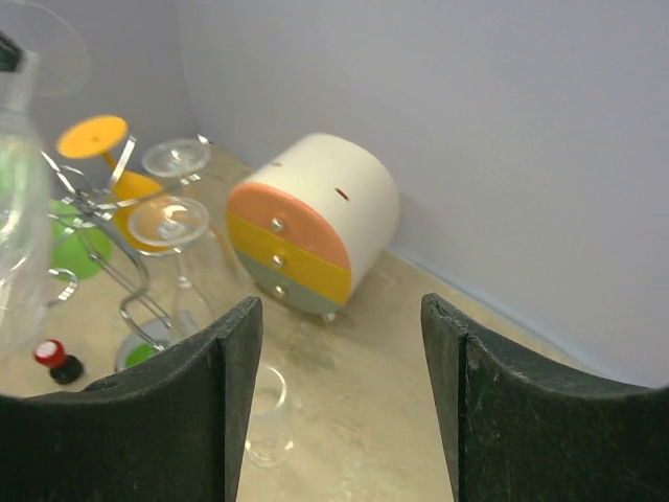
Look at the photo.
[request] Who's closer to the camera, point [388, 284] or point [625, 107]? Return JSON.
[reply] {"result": "point [625, 107]"}
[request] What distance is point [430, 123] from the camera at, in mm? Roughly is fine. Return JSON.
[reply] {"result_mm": 642}
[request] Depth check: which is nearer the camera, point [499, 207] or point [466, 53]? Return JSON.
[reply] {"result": "point [466, 53]"}
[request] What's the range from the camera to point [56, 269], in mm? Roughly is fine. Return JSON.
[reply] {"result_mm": 499}
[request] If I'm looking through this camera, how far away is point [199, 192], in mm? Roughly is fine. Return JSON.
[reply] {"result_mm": 913}
